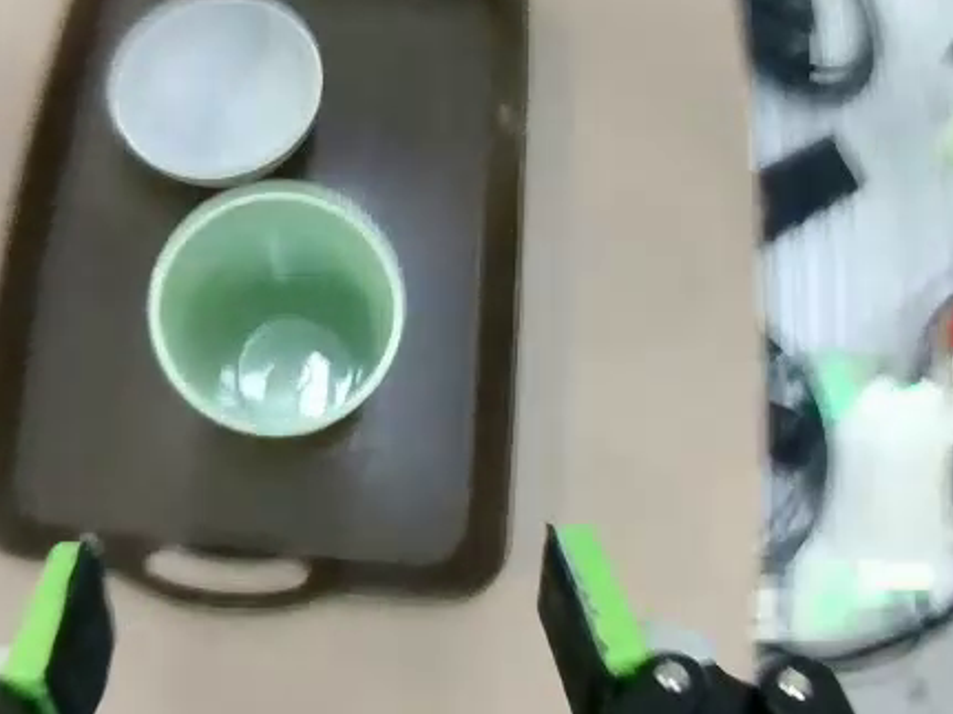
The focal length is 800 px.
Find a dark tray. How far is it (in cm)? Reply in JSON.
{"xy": [390, 500], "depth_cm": 41.5}
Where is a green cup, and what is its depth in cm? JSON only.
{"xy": [262, 365], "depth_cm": 42.4}
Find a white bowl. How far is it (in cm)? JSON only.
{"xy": [217, 74], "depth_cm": 45.0}
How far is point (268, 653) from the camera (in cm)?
39.8
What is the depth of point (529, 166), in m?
0.47
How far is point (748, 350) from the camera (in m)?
0.45
